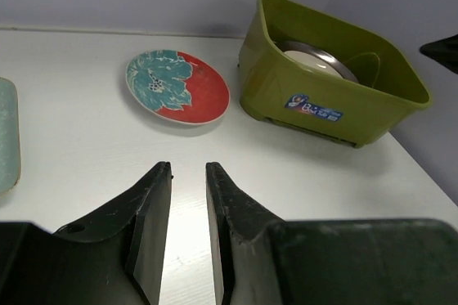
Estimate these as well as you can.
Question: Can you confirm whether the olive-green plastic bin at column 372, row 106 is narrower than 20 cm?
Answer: No

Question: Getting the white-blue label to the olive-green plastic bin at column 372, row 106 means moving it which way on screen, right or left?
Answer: Right

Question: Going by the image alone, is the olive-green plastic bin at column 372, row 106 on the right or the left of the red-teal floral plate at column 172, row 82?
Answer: Right

